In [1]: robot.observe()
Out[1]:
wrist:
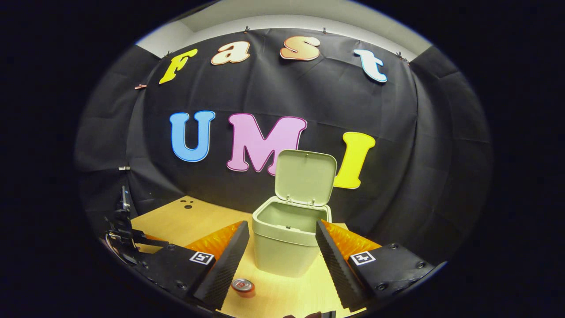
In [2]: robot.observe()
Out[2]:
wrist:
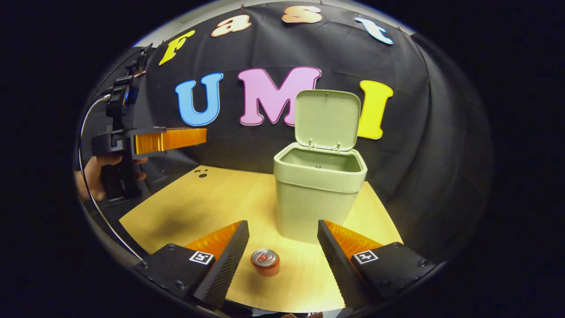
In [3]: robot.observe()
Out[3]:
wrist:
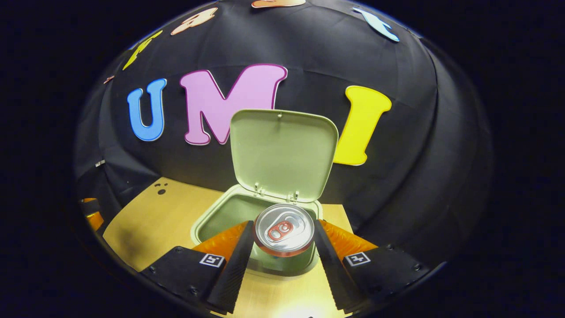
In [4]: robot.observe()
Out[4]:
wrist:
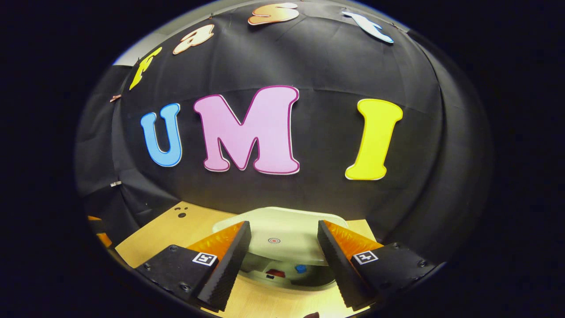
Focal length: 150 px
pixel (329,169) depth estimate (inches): 17
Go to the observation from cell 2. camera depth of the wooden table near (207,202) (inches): 21
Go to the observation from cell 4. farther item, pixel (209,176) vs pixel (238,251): pixel (209,176)
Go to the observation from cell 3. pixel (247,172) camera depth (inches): 12
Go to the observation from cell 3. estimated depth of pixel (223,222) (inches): 11
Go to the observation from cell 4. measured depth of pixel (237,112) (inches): 15
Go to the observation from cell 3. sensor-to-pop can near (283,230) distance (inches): 4
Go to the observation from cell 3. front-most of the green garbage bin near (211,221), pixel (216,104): green garbage bin near (211,221)
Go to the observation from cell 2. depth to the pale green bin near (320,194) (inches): 11
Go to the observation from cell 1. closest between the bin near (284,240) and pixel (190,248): pixel (190,248)
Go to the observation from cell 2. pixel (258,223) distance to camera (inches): 18
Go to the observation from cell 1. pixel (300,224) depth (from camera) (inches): 20
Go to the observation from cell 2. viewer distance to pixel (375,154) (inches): 23
